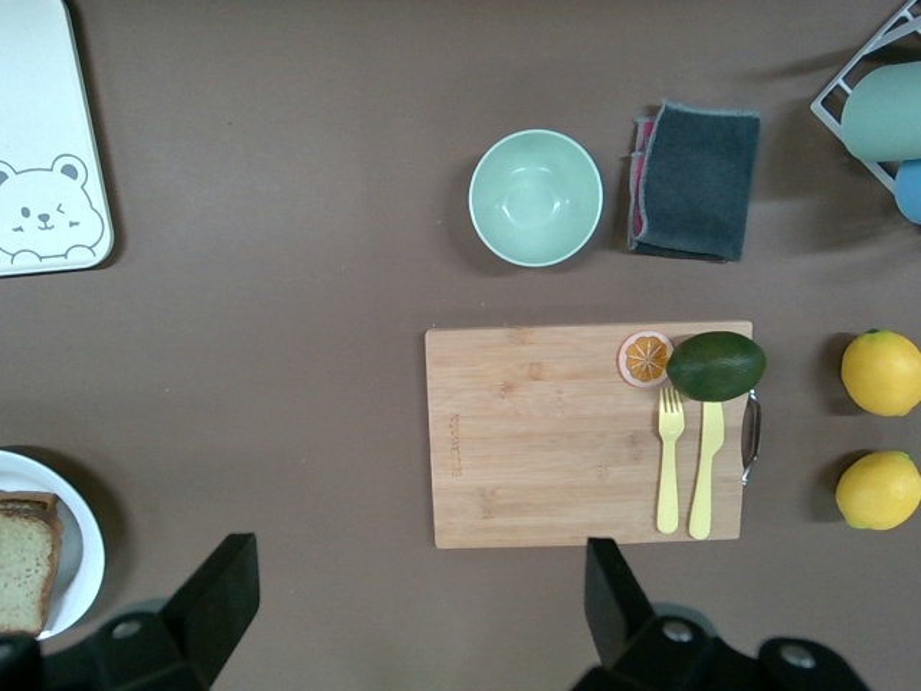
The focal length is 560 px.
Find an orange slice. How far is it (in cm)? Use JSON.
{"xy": [643, 353], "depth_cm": 55.8}
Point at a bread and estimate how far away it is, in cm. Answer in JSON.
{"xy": [30, 524], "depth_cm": 56.7}
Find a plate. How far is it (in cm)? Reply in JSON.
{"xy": [81, 567], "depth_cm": 60.4}
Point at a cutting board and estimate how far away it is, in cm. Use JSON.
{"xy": [544, 442], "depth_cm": 58.1}
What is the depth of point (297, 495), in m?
0.61
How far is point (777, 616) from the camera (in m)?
0.62
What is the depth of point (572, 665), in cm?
63.8
